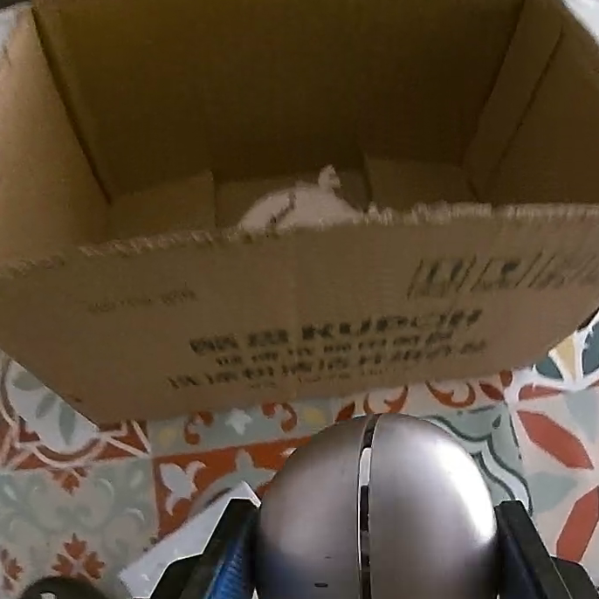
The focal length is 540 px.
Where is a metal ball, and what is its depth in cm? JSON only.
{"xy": [378, 523], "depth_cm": 9.4}
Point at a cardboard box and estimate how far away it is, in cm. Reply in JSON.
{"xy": [509, 168], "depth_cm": 26.5}
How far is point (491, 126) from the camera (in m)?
0.27
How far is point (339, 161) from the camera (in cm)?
29.7
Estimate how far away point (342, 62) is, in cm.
22.7
